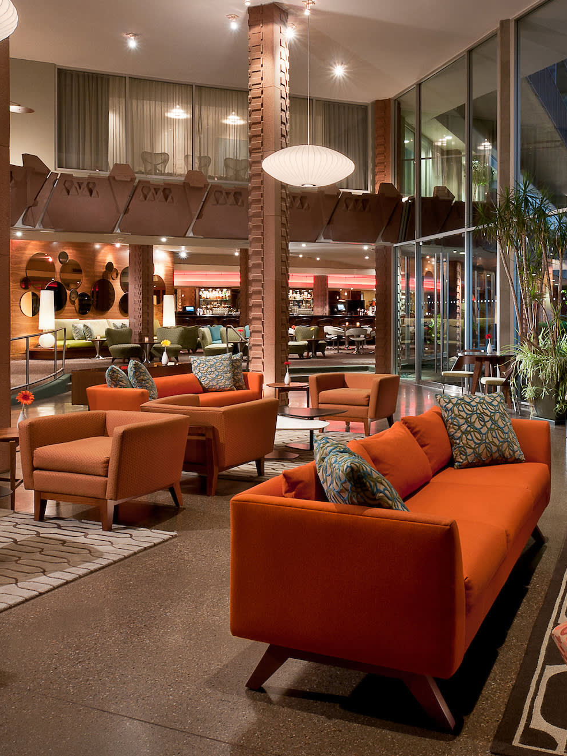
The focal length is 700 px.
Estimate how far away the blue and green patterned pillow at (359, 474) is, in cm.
247.3
